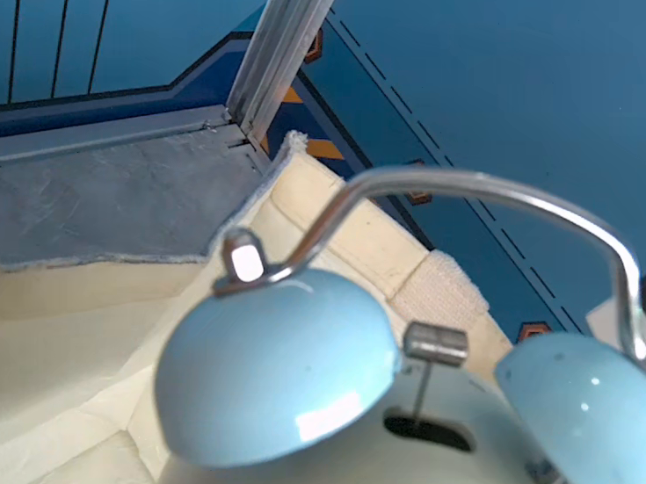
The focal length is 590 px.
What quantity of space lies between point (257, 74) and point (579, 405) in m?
0.670

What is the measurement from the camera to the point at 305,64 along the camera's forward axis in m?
0.687

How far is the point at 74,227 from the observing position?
0.530 metres

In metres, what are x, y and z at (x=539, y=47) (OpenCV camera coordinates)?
(0.186, -0.154, 0.506)

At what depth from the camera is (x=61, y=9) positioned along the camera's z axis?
0.519 meters

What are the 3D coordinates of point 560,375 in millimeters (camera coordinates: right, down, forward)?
(35, 18, 82)

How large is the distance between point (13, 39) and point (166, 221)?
0.592 ft

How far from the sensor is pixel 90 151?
0.584m

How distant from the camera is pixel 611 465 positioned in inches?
2.89

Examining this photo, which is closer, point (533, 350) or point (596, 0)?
point (533, 350)

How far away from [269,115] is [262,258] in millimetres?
655

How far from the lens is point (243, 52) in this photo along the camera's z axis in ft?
2.297

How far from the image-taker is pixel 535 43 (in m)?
0.508

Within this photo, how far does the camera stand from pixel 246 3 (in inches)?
25.23

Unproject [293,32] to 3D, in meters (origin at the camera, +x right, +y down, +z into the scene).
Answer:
(-0.029, -0.209, 0.662)

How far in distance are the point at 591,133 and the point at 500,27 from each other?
0.392ft

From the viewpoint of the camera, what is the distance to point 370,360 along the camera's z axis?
0.256 feet

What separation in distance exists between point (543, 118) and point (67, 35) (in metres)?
0.418

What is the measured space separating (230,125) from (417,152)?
0.760ft
